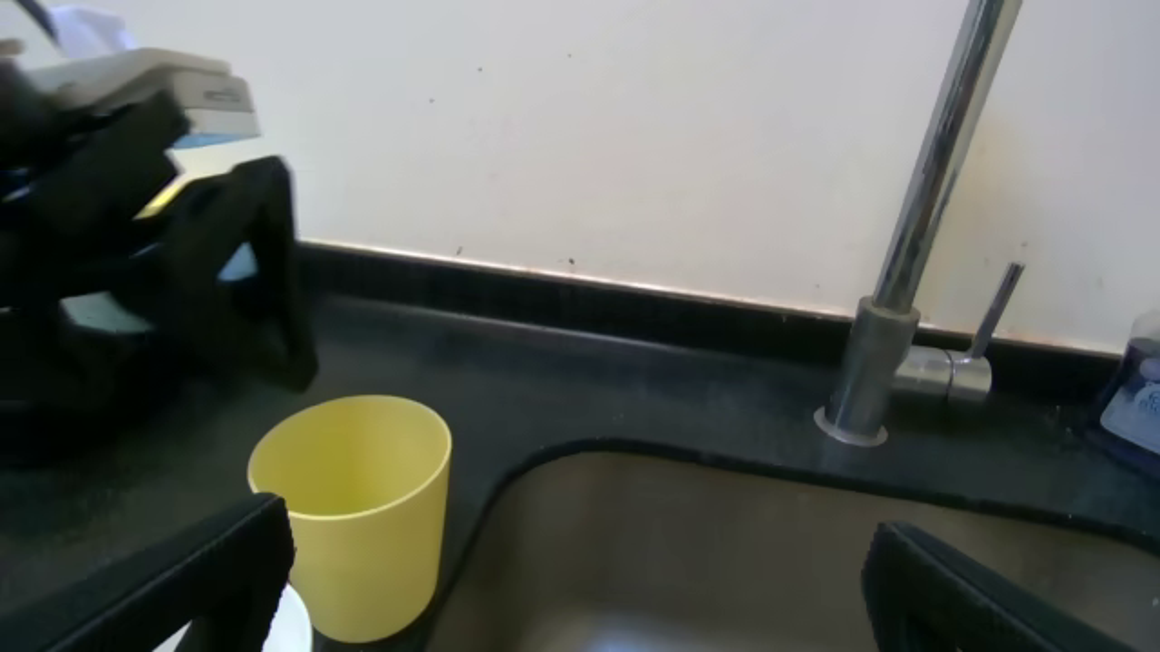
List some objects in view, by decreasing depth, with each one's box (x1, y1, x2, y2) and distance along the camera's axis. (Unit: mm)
1. clear plastic bottle: [1086, 310, 1160, 478], 426 mm
2. metal faucet: [816, 0, 1022, 447], 386 mm
3. metal sink: [428, 453, 1160, 652], 334 mm
4. yellow cup: [248, 397, 451, 643], 281 mm

